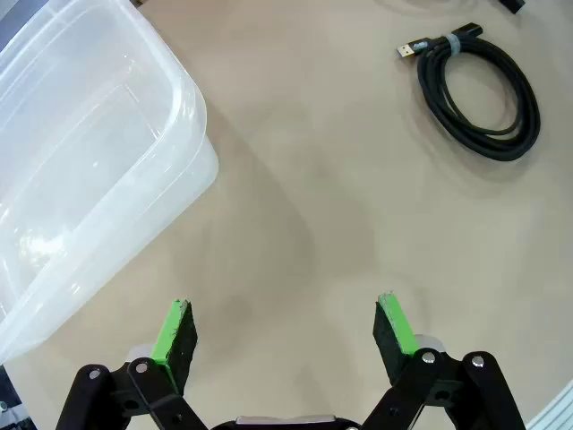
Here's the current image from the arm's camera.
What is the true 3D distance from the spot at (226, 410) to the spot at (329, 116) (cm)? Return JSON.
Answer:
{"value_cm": 25.6}
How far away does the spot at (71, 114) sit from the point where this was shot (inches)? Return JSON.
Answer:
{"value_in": 10.4}
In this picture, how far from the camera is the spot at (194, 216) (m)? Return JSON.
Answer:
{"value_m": 0.256}
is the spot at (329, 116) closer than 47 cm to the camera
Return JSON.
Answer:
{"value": true}
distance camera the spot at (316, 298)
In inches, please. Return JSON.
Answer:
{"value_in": 9.4}
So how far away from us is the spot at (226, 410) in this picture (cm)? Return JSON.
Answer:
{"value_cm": 23.6}
